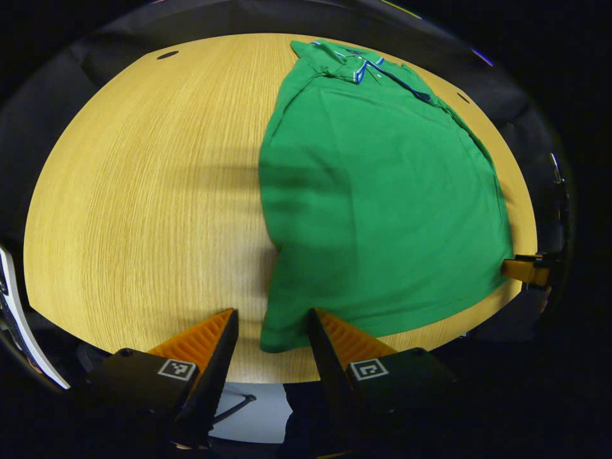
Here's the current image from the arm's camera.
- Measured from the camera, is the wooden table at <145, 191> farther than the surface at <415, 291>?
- No
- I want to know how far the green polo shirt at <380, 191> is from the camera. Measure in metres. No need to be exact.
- About 0.16 metres
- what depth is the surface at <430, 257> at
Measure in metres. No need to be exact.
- About 0.15 metres
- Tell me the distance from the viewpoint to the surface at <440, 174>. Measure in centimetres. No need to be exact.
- About 18 centimetres
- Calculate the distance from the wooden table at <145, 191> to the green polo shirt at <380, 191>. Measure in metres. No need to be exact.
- About 0.19 metres
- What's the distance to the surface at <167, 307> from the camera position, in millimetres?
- About 109 millimetres
